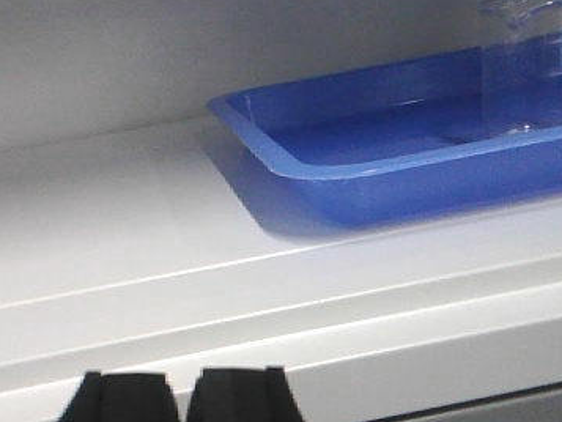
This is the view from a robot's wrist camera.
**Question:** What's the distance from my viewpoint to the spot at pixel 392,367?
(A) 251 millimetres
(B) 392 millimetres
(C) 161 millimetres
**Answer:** A

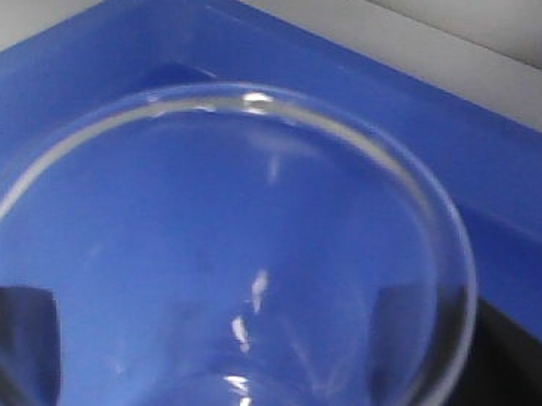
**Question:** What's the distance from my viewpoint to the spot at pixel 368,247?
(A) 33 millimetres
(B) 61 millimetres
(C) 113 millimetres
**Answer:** C

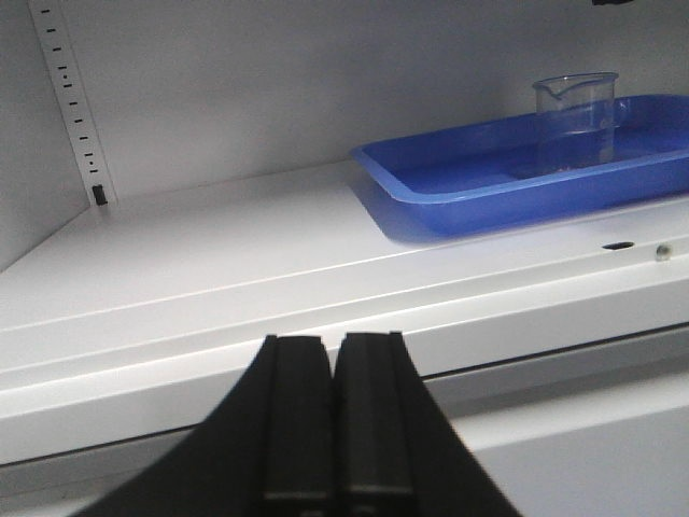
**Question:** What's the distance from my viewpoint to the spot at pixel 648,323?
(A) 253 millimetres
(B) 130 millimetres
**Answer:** A

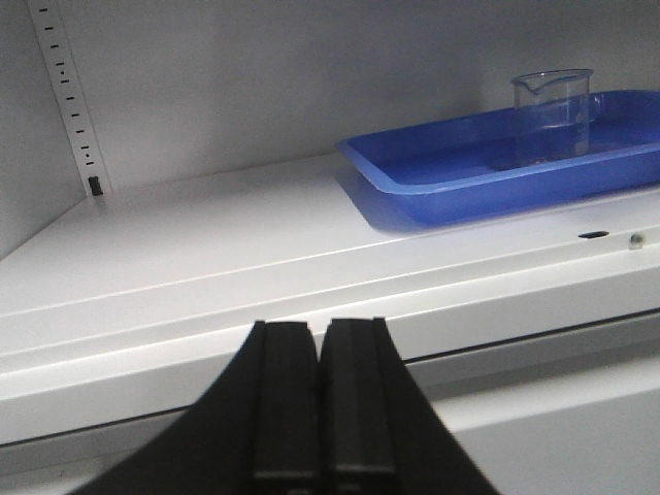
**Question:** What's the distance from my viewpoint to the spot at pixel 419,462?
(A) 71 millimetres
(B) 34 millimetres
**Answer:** A

